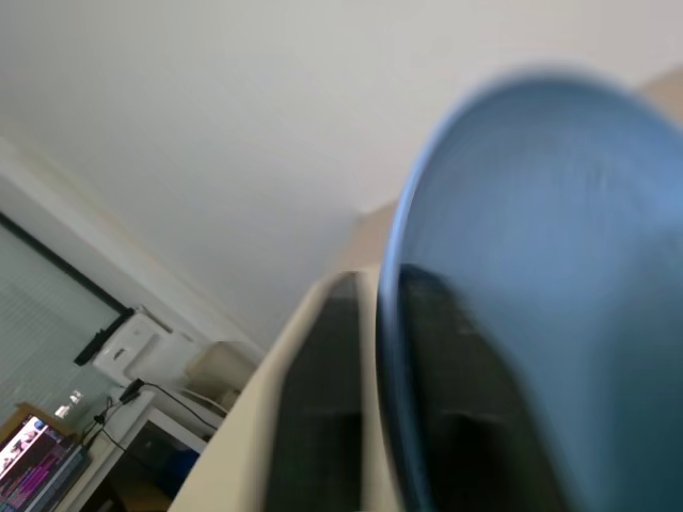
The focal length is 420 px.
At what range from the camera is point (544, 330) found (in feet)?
0.41

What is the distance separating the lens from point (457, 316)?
7.3 centimetres

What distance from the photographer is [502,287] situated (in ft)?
0.41

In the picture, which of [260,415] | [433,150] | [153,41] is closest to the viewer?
[260,415]

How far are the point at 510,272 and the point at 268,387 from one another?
0.09m

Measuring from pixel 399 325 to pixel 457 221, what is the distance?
5.9 centimetres

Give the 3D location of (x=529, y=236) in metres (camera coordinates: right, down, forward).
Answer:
(0.059, -0.006, 0.129)

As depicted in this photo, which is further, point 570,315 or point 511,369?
point 570,315

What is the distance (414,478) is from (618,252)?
0.12 meters

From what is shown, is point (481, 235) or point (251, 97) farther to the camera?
point (251, 97)

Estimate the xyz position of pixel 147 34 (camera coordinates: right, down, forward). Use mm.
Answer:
(-362, -425, 801)

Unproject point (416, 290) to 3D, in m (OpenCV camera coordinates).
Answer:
(0.015, 0.006, 0.078)

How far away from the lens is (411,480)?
0.213ft

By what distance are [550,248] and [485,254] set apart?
0.02m

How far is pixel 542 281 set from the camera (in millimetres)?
127

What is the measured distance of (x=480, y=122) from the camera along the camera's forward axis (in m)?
0.12

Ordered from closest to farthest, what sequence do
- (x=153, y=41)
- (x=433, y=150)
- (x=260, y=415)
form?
(x=260, y=415)
(x=433, y=150)
(x=153, y=41)

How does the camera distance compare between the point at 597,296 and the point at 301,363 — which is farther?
the point at 597,296

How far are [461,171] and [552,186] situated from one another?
0.118 feet

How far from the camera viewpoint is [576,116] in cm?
14.0

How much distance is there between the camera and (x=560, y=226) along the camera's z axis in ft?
0.44

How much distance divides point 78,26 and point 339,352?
1.04 meters

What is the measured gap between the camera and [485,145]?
0.407 ft
